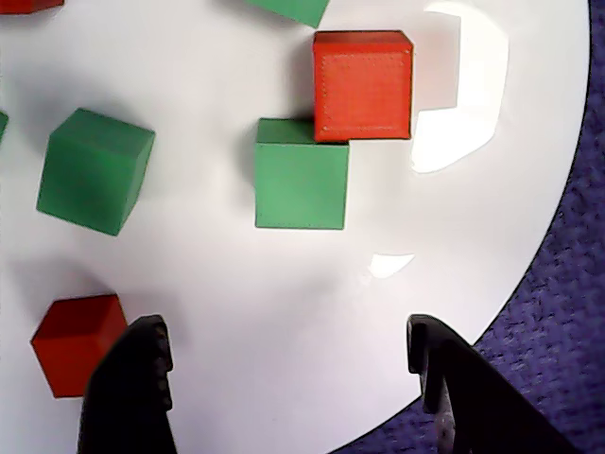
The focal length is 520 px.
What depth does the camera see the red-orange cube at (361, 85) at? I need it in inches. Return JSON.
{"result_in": 4.3}
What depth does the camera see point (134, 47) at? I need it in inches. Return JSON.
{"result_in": 4.6}
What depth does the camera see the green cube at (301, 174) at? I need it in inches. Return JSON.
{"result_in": 4.6}
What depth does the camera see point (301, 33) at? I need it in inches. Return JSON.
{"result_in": 4.7}
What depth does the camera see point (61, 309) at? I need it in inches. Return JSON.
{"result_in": 5.2}
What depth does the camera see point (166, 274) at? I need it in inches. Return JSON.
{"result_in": 5.7}
